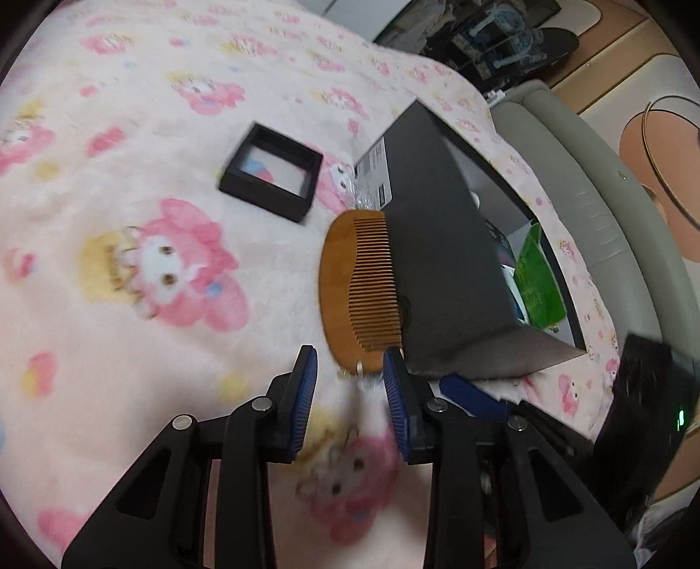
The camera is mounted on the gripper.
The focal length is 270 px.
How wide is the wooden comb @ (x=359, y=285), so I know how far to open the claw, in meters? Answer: Something like 0.051 m.
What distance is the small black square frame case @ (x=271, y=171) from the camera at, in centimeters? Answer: It's 19.4 cm away.
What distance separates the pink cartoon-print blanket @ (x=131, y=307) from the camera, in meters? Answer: The camera is 0.101 m from the pink cartoon-print blanket @ (x=131, y=307).
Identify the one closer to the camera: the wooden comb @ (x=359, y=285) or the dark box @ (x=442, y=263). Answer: That's the dark box.
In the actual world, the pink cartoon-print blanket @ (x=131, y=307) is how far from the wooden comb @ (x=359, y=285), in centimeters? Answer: I get 13.8 cm.
